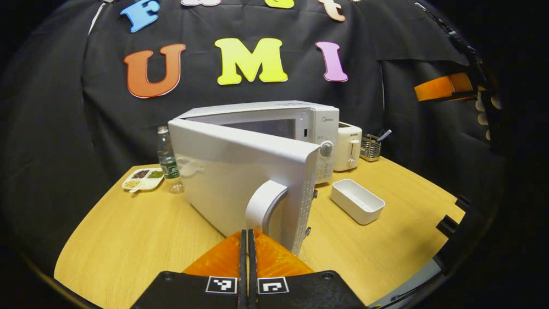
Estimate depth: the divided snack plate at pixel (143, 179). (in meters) 0.473
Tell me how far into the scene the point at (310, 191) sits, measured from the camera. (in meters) 0.156
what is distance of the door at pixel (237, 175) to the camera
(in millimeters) 189
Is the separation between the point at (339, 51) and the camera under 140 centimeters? yes
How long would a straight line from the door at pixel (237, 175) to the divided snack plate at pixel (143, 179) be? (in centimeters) 50.0
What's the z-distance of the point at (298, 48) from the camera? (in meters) 0.777
